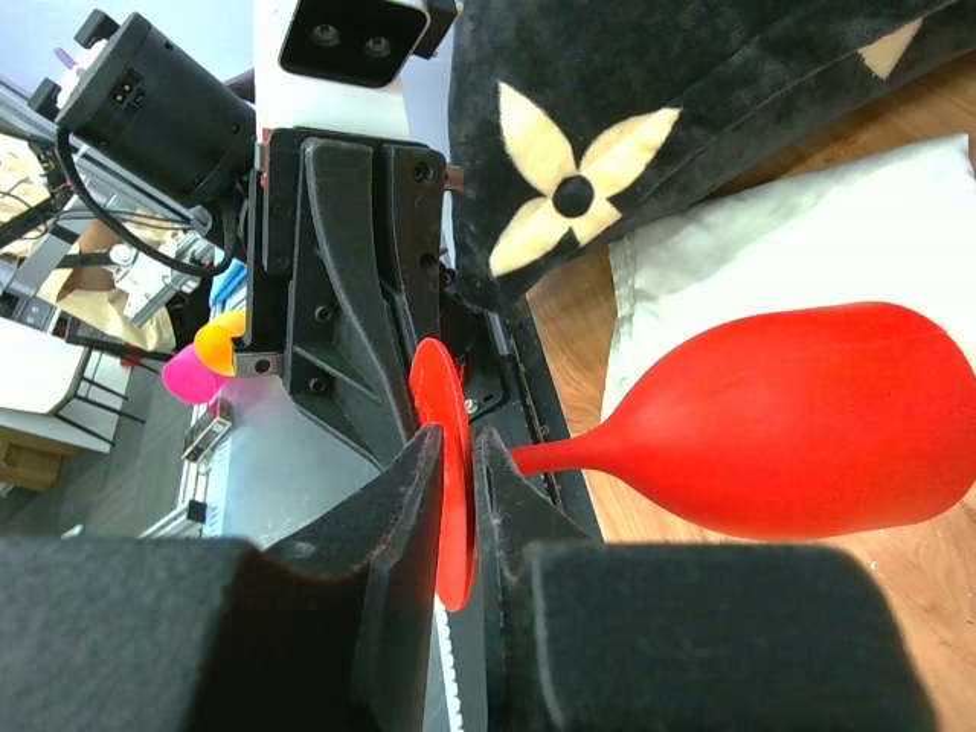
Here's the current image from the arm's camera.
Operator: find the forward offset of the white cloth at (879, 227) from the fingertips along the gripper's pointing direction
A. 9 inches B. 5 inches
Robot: A
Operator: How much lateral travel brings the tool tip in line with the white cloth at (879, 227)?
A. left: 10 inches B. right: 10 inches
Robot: B
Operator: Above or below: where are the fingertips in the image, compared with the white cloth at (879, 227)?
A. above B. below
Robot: B
